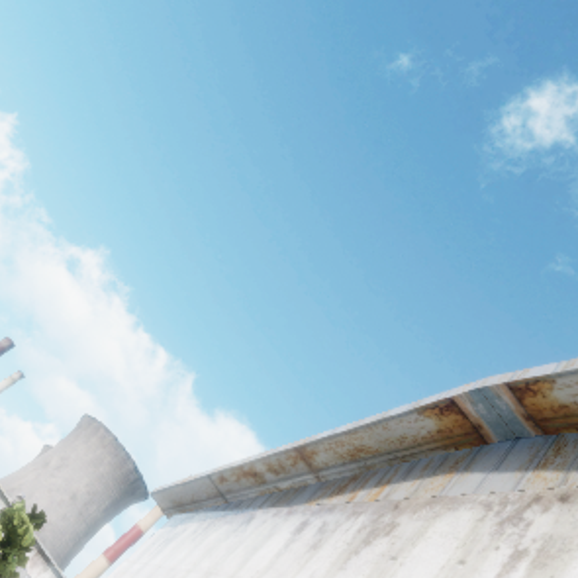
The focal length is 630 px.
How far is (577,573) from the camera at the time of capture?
4379 millimetres

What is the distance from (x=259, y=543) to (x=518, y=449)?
3.68 metres

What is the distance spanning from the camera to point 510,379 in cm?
623

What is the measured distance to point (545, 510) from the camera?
520cm

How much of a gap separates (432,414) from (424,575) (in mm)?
2008

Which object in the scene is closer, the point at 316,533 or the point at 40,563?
the point at 316,533

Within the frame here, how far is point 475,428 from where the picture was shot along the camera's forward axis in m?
6.82

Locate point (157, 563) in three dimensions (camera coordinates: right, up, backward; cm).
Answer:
(-227, -460, -1035)

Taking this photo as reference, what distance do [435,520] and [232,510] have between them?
5.14 m

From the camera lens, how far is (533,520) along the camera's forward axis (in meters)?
5.17

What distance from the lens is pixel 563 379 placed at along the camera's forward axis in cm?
572

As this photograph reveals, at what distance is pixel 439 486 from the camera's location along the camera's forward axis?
6620mm

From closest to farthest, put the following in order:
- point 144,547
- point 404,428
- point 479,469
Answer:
1. point 479,469
2. point 404,428
3. point 144,547

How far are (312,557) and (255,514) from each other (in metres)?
2.65

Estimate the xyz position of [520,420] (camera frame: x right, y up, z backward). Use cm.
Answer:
(212, -125, -639)

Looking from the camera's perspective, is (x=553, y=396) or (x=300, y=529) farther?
(x=300, y=529)

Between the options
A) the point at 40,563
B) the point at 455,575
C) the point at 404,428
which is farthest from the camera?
the point at 40,563

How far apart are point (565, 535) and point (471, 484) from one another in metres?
1.51

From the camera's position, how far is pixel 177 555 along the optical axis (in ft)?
33.0

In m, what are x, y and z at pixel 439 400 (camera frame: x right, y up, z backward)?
(1.51, -1.17, -6.92)

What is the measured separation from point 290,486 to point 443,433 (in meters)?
3.18

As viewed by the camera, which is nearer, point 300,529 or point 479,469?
point 479,469

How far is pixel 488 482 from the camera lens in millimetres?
6097
